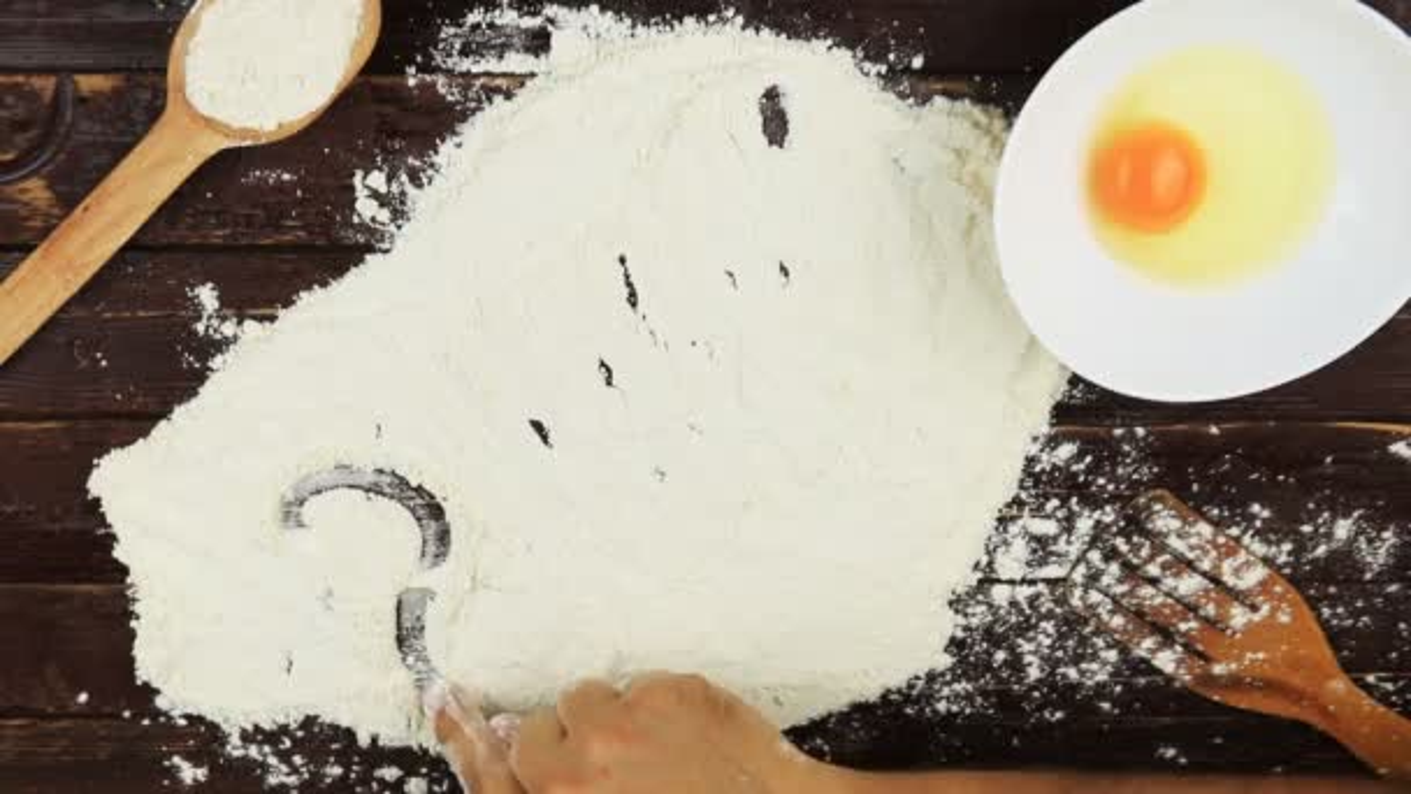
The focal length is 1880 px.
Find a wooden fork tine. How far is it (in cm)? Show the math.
Location: (1184, 583)
Endpoints: (1117, 537), (1247, 623)
Size in pixels = sqrt((1247 - 1117)**2 + (623 - 537)**2) = 156 px
Actual size ~ 5.5 cm
Depth = focal length * actual size / size in pixels = 1880 * 5.5 / 156 = 66.3 cm
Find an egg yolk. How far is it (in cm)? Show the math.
Location: (1147, 177)
Endpoints: (1091, 191), (1203, 163)
Size in pixels = sqrt((1203 - 1091)**2 + (191 - 163)**2) = 115 px
Actual size ~ 3.8 cm
Depth = focal length * actual size / size in pixels = 1880 * 3.8 / 115 = 62.1 cm
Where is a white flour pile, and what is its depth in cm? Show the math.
Location: (616, 409)
Endpoints: (142, 604), (992, 249)
Size in pixels = sqrt((992 - 142)**2 + (604 - 249)**2) = 921 px
Actual size ~ 31.5 cm
Depth = focal length * actual size / size in pixels = 1880 * 31.5 / 921 = 64.3 cm
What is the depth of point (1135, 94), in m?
0.619
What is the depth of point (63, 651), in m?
0.665
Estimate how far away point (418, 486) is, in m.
0.648
